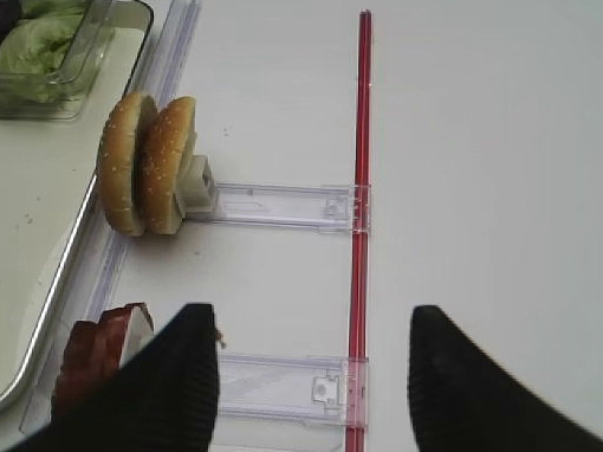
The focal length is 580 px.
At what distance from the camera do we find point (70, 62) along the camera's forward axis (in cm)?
43.9

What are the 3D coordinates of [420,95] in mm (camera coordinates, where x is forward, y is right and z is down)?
(471, 99, -108)

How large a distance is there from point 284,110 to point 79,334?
0.786 ft

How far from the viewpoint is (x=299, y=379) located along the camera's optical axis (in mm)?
345

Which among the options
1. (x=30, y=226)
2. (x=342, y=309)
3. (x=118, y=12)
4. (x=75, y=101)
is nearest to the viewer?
(x=342, y=309)

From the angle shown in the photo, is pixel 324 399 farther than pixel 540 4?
No

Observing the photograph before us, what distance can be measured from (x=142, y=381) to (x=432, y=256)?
32.1 cm

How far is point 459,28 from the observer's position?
517 mm

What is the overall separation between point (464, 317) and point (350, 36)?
280 millimetres

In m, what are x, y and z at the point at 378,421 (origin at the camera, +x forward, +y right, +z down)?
(0.077, 0.010, 0.025)

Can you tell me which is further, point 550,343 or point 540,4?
point 540,4

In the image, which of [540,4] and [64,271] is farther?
[540,4]

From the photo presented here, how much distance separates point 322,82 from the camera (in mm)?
482

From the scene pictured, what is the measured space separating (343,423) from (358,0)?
391mm

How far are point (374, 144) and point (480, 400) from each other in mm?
374

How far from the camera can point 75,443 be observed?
0.07 metres

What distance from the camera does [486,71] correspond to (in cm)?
48.5

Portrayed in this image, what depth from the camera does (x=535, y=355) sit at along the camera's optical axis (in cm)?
35.0

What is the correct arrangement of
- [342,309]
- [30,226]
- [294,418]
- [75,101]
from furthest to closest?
[75,101] → [30,226] → [342,309] → [294,418]

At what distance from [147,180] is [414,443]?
29.6cm

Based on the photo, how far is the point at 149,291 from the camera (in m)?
0.38

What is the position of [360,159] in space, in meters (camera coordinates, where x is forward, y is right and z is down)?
(0.436, 0.045, -0.051)

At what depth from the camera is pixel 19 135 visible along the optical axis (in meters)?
0.45
